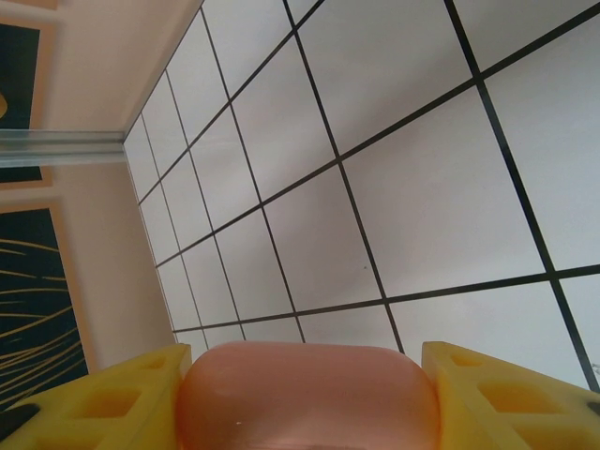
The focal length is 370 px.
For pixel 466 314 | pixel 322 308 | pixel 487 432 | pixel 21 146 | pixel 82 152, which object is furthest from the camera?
pixel 82 152

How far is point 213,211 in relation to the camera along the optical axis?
1.300 ft

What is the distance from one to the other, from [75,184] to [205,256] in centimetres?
30.9

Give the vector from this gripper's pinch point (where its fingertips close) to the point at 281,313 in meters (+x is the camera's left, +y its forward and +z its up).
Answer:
(0.018, 0.242, -0.042)

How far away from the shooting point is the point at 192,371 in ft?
0.27

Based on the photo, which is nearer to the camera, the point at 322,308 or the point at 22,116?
the point at 322,308

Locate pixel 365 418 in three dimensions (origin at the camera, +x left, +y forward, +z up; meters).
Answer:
(-0.013, 0.072, -0.037)

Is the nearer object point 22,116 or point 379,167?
point 379,167

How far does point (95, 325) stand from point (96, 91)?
1.097 ft

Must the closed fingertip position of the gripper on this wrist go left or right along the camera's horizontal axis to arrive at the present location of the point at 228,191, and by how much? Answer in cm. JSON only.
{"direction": "left", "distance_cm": 7.3}

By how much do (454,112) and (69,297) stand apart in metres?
0.57

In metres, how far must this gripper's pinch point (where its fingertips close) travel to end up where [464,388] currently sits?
0.04

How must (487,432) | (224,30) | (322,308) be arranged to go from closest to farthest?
(487,432)
(322,308)
(224,30)

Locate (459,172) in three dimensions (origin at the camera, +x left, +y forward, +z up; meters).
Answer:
(-0.084, 0.194, 0.029)

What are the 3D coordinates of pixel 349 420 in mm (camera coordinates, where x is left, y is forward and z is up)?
(-10, 72, -38)

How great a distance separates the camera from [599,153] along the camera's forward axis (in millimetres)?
150

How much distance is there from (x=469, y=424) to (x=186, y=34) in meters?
0.42

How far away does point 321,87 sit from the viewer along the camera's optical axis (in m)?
0.26

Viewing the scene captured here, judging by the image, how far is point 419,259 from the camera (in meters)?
0.22

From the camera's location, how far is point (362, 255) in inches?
9.98

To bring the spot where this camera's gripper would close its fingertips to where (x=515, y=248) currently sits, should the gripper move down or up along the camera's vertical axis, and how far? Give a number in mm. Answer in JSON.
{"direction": "up", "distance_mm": 25}

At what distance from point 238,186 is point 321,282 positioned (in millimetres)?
128

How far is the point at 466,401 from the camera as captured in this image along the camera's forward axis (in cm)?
6.5

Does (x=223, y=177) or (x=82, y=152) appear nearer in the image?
(x=223, y=177)

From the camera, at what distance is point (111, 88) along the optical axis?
49.5 cm

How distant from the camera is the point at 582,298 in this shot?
163 mm

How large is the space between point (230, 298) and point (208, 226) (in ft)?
0.27
